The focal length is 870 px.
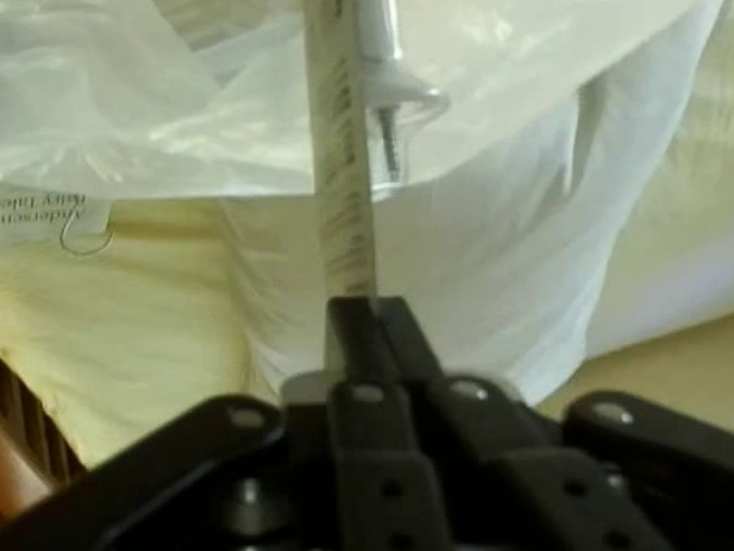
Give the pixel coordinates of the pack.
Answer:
[337, 86]

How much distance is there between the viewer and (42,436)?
0.998 meters

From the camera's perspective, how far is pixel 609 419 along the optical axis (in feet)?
0.412

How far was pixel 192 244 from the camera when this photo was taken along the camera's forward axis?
0.792 metres

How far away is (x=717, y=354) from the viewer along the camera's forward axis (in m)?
1.492

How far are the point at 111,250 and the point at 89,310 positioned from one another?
0.292 ft

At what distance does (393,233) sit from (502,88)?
0.375m

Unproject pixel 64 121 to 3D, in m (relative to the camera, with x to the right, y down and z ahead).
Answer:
(-0.093, -0.048, 0.258)

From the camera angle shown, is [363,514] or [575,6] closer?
[363,514]

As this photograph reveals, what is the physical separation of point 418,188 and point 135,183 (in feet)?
1.187

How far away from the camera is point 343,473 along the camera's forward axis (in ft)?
0.334

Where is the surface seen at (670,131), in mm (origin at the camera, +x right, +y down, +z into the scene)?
(220, -108, 692)

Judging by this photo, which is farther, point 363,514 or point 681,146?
point 681,146

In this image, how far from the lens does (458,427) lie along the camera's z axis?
123 mm

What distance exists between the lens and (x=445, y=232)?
66.9 centimetres

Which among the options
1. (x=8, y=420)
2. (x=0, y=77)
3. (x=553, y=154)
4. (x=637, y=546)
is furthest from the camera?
(x=8, y=420)

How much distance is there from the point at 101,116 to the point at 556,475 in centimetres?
20.3

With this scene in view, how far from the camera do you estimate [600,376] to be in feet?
4.868
